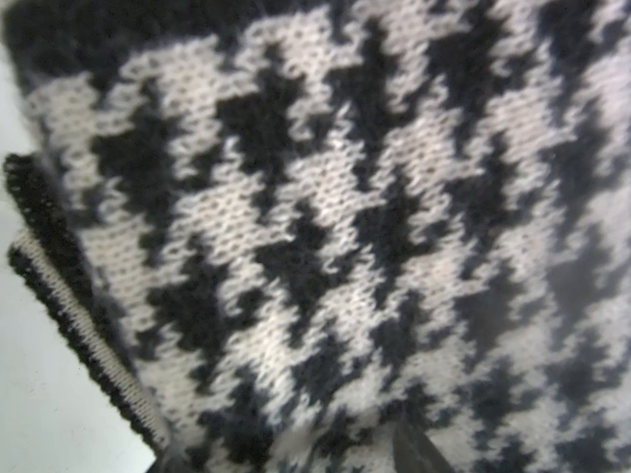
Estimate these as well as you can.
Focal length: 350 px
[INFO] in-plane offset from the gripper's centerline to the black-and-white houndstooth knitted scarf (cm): right by 1.1, up by 6.3
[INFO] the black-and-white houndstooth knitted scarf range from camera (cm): 7.1
